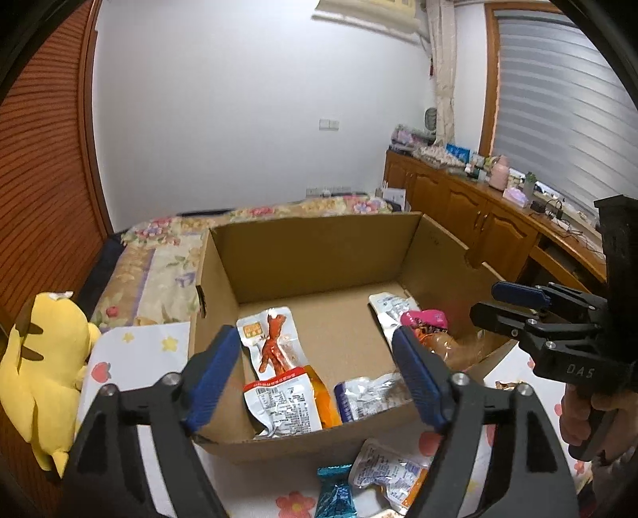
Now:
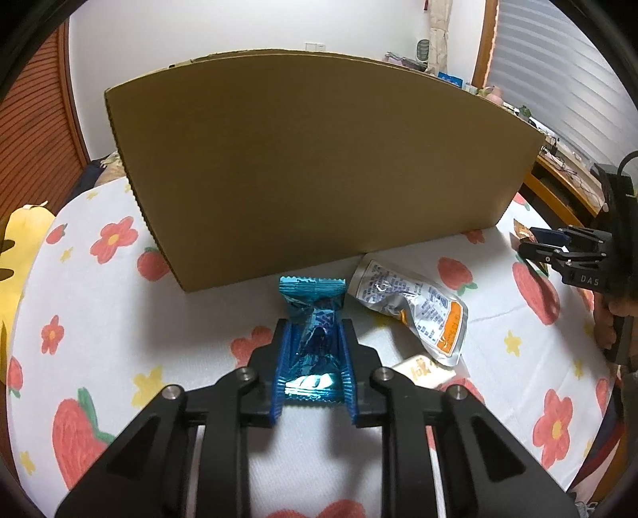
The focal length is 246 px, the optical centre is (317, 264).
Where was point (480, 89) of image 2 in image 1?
[487, 158]
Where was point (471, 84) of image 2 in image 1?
[478, 153]
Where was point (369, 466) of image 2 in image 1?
out of view
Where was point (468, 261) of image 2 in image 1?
hidden
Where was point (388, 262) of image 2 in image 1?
[380, 446]
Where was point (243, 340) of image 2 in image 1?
[283, 499]
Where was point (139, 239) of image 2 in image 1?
hidden
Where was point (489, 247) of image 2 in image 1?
hidden
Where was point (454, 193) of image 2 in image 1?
hidden
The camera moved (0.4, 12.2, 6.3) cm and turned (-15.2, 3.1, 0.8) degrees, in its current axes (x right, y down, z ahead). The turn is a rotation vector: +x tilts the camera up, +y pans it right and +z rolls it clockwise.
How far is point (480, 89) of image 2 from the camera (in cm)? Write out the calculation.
Match in image 1: (487, 158)
Lens distortion: too large to triangulate
Depth ≈ 111.2 cm
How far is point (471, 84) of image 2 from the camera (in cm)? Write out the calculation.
Match in image 1: (478, 153)
Lens distortion: too large to triangulate
Depth ≈ 119.6 cm
